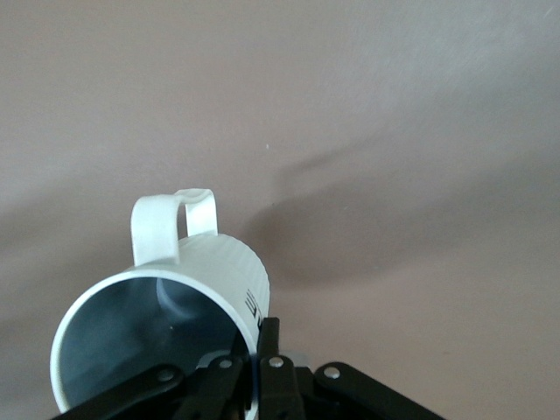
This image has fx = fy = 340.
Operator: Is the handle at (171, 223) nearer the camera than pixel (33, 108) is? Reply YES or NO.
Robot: YES
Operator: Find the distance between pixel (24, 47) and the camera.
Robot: 289mm
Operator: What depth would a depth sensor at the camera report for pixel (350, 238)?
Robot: 289mm
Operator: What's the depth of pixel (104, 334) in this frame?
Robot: 151mm
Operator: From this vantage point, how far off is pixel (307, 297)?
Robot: 303mm
